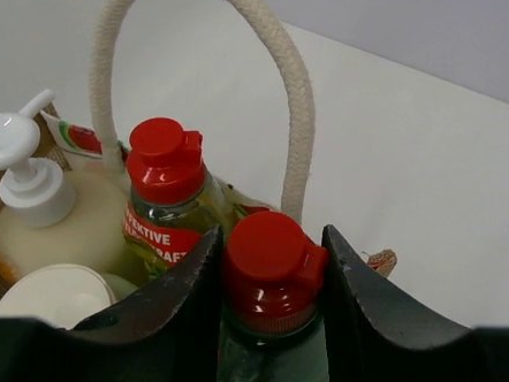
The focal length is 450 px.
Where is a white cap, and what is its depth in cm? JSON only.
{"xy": [1, 142], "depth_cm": 19.0}
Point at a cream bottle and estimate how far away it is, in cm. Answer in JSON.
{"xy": [60, 216], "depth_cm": 23.0}
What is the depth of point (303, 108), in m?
0.165
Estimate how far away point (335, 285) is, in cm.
11.2
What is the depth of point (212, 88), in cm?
49.3
